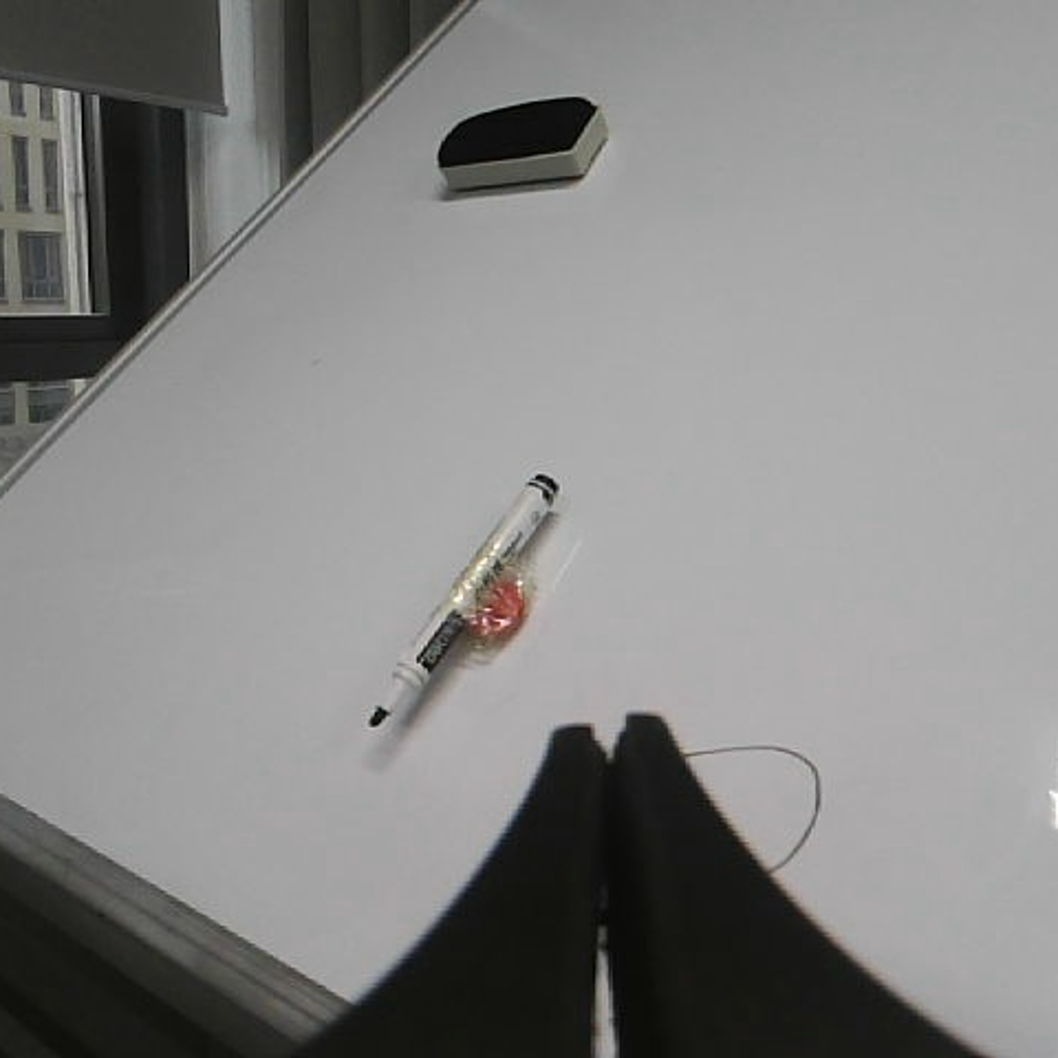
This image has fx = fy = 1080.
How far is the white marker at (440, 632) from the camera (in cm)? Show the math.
True span ≈ 13.2 cm
Edge pixels: (376, 724), (548, 479)
Apparent span = √((548 - 376)² + (724 - 479)²) = 299 px
Distance = focal length · true span / apparent span = 1080 · 13.2 / 299 = 47.7 cm
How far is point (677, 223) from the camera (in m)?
0.62
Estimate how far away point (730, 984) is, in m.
0.07
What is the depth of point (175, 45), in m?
1.10
